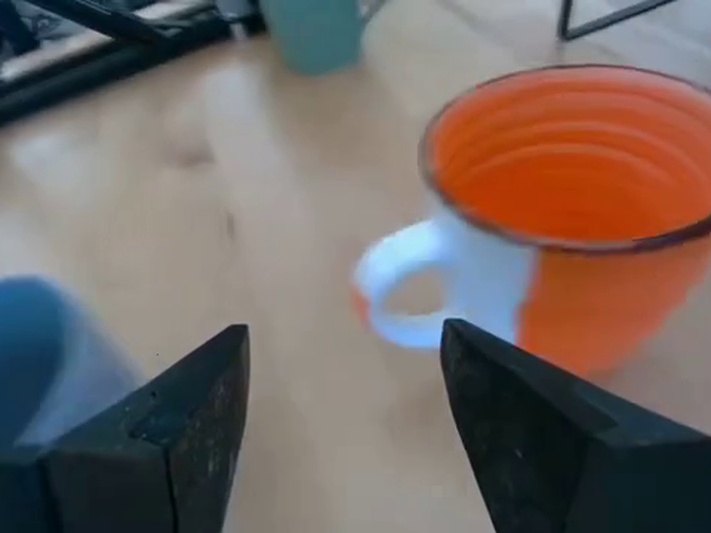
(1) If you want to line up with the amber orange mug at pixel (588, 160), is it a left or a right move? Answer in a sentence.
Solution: To bring the tool in line with the amber orange mug at pixel (588, 160), nudge it right.
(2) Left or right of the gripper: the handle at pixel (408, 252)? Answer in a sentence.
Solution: To center on the handle at pixel (408, 252), the arm must translate right.
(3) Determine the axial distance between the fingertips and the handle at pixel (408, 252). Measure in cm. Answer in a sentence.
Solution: The forward distance from the fingertips along the gripper's pointing direction to the handle at pixel (408, 252) is 5.8 cm.
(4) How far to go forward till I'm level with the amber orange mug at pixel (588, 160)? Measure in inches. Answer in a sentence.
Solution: The remaining forward travel before the fingers are even with the amber orange mug at pixel (588, 160) is 3.1 in.
